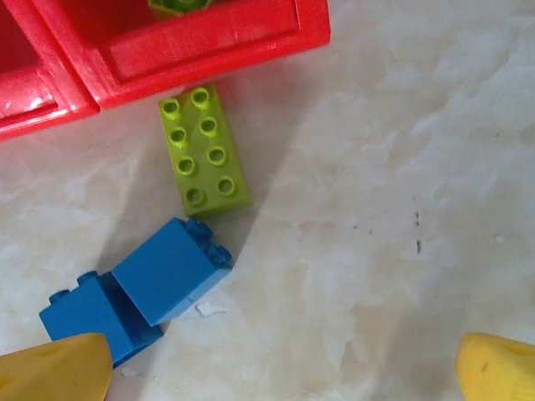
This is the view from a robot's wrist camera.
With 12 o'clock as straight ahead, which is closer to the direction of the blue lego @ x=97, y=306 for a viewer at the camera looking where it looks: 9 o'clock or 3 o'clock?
9 o'clock
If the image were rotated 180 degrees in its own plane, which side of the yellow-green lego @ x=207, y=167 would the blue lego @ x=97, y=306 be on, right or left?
right
